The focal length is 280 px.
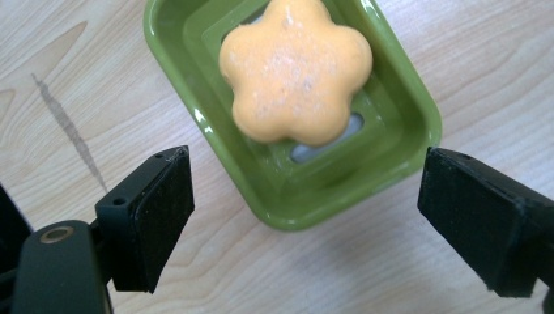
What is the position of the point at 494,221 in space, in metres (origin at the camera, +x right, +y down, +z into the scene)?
(0.052, 0.016, 0.068)

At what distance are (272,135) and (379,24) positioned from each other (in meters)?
0.063

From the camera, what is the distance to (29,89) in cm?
18.6

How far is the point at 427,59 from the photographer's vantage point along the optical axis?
0.470 feet

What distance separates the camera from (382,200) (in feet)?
0.521

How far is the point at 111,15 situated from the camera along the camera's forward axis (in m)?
0.167

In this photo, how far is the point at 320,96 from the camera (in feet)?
0.365

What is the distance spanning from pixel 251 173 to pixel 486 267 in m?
0.097

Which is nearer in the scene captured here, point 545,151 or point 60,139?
point 545,151

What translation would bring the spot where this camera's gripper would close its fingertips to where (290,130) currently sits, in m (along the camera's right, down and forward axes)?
(-0.004, -0.013, 0.005)

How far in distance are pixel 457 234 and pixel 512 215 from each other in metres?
0.021

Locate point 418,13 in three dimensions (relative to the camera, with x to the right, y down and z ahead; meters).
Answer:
(0.070, -0.071, 0.140)

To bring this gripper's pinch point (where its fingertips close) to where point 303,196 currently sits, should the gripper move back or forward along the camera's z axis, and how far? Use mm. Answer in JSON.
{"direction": "forward", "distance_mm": 36}

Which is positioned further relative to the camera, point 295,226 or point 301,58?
point 295,226

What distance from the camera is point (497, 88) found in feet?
0.460

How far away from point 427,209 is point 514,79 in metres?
0.097

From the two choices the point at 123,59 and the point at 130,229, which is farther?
the point at 123,59

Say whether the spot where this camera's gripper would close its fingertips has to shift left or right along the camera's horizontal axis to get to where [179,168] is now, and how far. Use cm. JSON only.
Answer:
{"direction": "left", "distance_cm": 4.0}

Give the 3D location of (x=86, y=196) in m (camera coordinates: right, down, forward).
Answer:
(-0.130, 0.027, 0.193)

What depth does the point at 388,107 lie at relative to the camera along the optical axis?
0.469ft

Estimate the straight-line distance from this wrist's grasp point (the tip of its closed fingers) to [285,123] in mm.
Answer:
17

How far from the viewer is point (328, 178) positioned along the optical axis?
5.87 inches

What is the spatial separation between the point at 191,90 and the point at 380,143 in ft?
0.317

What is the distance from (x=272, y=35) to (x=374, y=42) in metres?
0.044

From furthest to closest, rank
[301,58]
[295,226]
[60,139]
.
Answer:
1. [60,139]
2. [295,226]
3. [301,58]

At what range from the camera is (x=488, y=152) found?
0.479 feet

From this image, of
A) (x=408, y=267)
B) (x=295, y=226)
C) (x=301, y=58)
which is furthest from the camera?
(x=408, y=267)
